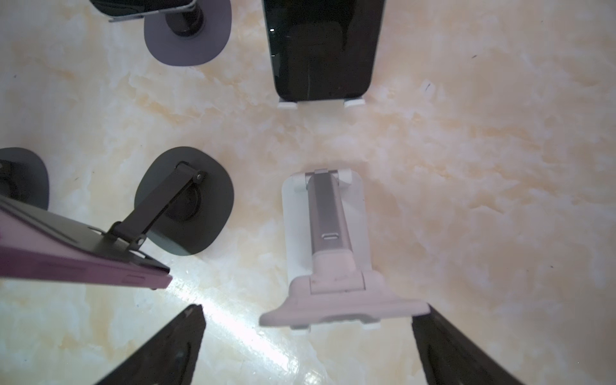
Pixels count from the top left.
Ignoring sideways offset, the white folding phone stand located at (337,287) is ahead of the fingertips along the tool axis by 0.008 m.
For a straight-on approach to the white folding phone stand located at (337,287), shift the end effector 0.014 m to the right and 0.008 m up.
